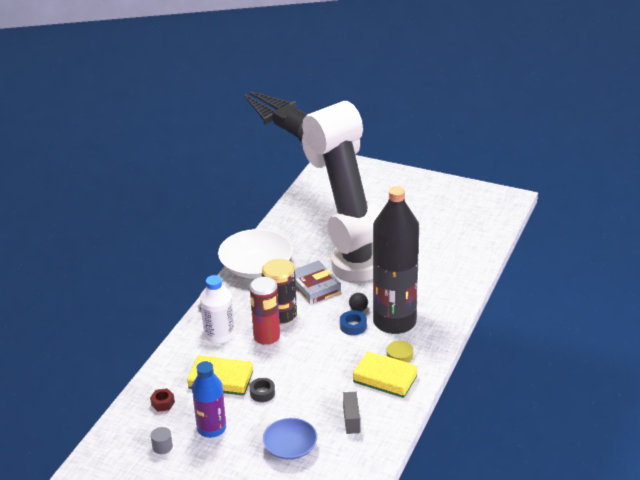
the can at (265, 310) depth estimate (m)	2.18
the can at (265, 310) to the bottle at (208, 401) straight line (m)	0.26
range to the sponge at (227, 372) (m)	2.14
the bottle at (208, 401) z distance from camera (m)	1.98
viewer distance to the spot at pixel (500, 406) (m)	3.08
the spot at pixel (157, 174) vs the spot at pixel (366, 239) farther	spot at pixel (157, 174)
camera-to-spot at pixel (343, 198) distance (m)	2.32
